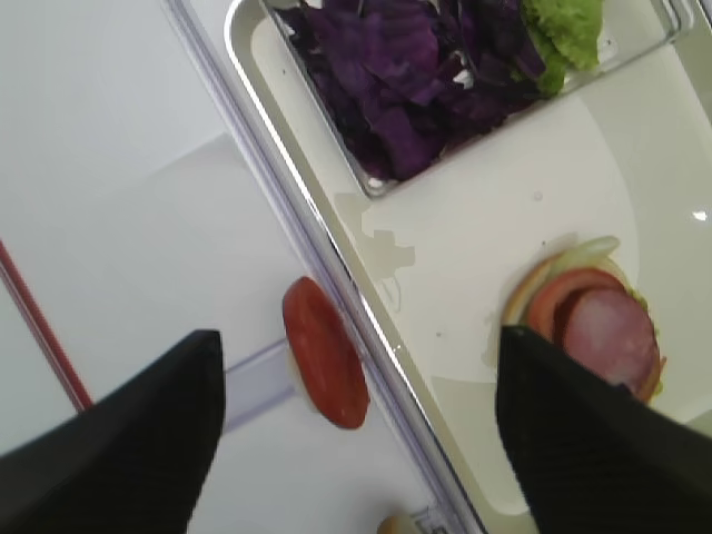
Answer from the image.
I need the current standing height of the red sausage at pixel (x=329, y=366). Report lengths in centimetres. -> around 6.2 cm
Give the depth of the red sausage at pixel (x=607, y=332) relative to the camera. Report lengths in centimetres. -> around 30.9 cm
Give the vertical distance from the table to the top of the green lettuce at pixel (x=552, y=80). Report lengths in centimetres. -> around 2.7 cm
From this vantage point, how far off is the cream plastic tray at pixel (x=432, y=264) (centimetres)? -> around 34.0 cm
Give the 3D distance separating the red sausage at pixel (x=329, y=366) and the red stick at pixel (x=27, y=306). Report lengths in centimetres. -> around 19.4 cm
